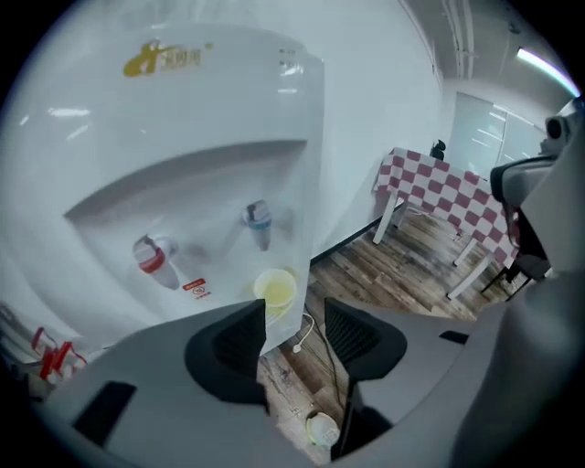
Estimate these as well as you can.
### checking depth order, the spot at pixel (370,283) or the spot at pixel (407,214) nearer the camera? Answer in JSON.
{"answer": "spot at pixel (370,283)"}

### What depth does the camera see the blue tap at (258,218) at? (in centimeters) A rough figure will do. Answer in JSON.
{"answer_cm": 13}

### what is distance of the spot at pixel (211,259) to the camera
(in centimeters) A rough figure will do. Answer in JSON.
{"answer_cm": 16}

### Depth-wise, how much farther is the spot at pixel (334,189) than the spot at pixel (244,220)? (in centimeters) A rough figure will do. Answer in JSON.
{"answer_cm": 46}

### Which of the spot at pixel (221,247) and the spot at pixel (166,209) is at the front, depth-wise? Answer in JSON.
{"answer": "spot at pixel (166,209)"}

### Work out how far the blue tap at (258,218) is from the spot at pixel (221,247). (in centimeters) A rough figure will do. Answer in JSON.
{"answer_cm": 7}

